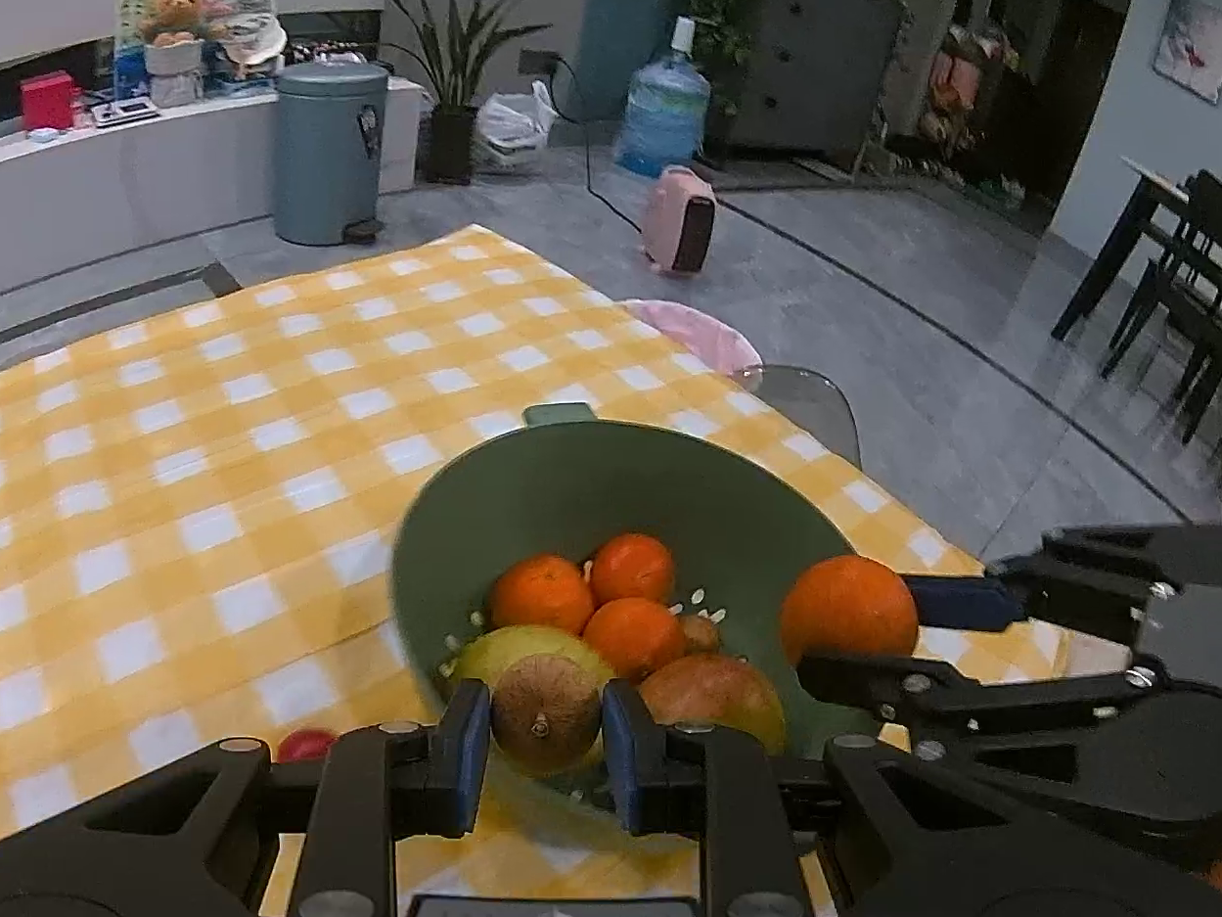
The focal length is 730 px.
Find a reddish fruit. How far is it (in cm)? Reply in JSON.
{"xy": [712, 688], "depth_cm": 27.0}
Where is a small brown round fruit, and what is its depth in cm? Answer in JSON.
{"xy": [545, 710], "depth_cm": 14.1}
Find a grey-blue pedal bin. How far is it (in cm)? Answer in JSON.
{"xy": [328, 153], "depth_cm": 138.5}
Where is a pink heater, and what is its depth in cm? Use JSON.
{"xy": [680, 221], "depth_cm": 154.5}
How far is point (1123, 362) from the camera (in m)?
2.185
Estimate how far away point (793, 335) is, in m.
1.574
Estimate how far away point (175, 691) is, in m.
0.286
